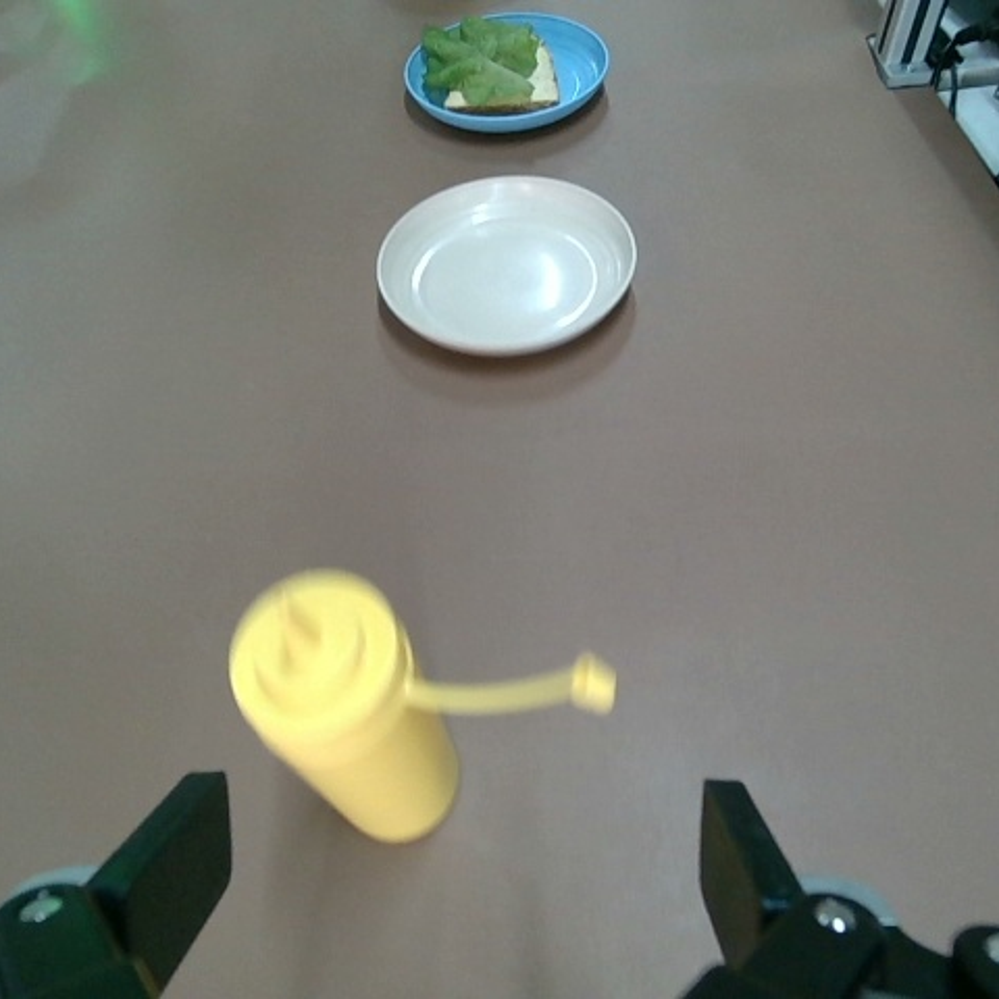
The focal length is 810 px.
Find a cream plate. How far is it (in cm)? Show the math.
Pixel: (504, 265)
Opposite edges: (377, 266), (633, 266)
Apparent size = 633 − 377 = 256 px
Actual size ≈ 19.8 cm
Depth = focal length × actual size ÷ apparent size = 810 × 19.8 ÷ 256 = 62.6 cm
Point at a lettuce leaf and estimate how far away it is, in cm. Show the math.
Pixel: (485, 57)
Opposite edges: (427, 61), (535, 61)
Apparent size = 535 − 427 = 108 px
Actual size ≈ 10.7 cm
Depth = focal length × actual size ÷ apparent size = 810 × 10.7 ÷ 108 = 80.2 cm
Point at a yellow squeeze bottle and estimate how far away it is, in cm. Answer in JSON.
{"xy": [334, 692], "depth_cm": 27.9}
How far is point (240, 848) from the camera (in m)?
0.412
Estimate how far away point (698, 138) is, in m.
0.729
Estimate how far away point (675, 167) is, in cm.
70.7
